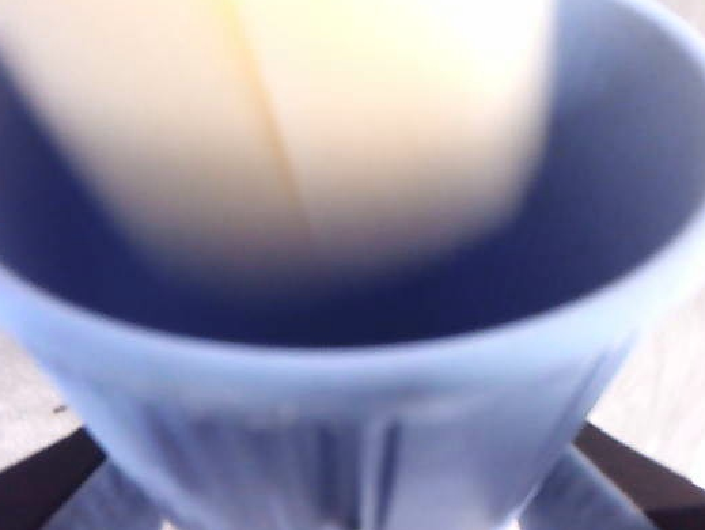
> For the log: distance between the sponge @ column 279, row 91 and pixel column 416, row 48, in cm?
2.6 centimetres
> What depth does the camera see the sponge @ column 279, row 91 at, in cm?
11.2 centimetres
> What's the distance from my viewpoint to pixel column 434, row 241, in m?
0.121 metres
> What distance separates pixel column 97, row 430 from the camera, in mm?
70 millimetres
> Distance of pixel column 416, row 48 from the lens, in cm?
11.1 centimetres
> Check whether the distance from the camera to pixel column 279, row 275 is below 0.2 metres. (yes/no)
yes
